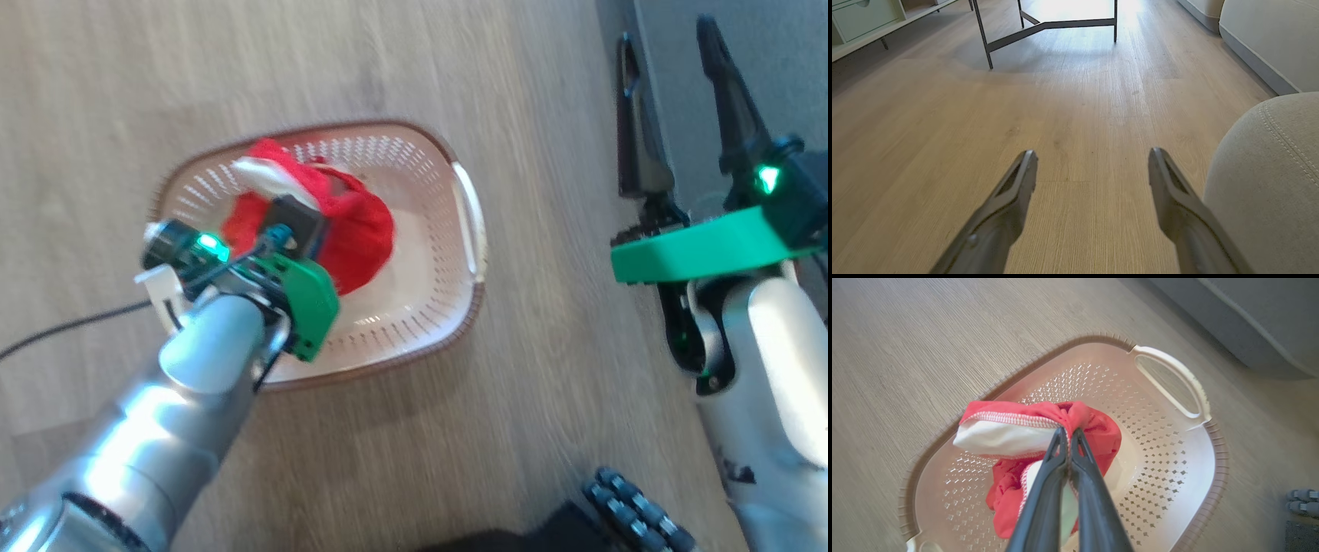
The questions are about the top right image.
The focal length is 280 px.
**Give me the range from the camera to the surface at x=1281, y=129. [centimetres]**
31.1 cm.

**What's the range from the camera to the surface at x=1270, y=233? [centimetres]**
27.9 cm.

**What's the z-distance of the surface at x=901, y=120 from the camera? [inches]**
41.3 in.

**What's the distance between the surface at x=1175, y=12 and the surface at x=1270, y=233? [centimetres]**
199.6 cm.

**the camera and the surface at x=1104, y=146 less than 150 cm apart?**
Yes.

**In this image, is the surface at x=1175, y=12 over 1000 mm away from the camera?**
Yes.

